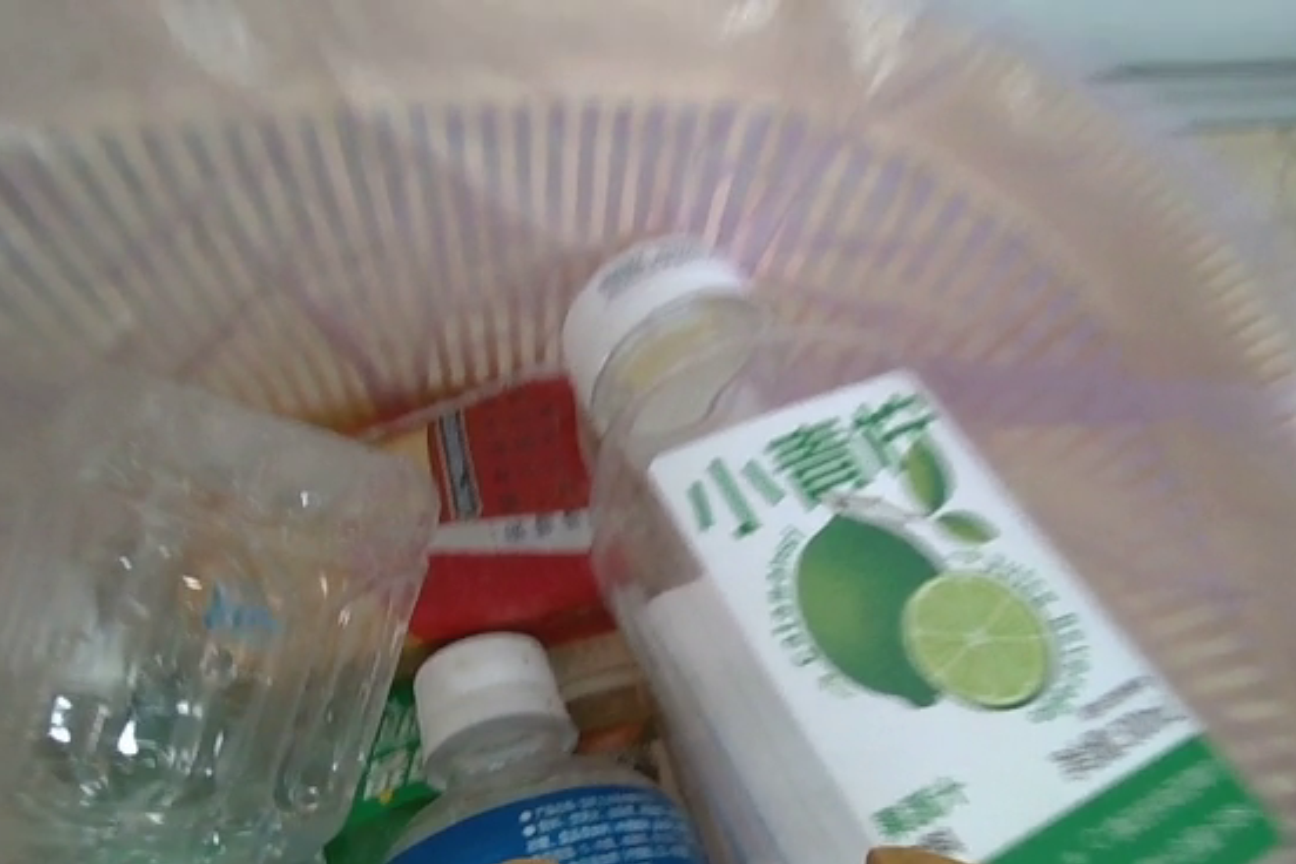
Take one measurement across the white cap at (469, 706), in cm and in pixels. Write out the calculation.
Real span ≈ 2.9 cm
Endpoints: (420, 716), (558, 690)
Span in the image = √((558 − 420)² + (716 − 690)²) = 140 px
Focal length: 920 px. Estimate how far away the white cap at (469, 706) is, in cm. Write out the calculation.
Depth = focal length × real span ÷ span in the image = 920 × 2.9 ÷ 140 = 19.1 cm
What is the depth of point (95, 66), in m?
0.114
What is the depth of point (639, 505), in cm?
14.8
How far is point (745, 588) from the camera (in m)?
0.137
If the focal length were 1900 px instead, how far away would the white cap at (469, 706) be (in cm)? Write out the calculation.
Depth = focal length × real span ÷ span in the image = 1900 × 2.9 ÷ 140 = 39.4 cm
